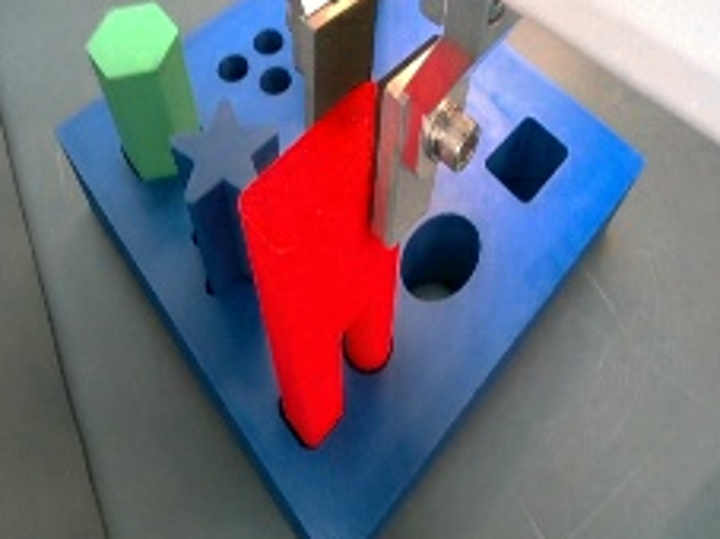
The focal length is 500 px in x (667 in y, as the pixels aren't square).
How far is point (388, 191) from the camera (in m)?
0.136
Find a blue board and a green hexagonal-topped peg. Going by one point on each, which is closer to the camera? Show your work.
Blue board: at (524, 179), depth ~ 30.4 cm
Green hexagonal-topped peg: at (137, 58), depth ~ 21.8 cm
Comparison: 21.8 < 30.4
Answer: green hexagonal-topped peg
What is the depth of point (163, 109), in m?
0.231
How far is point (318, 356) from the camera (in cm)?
17.7
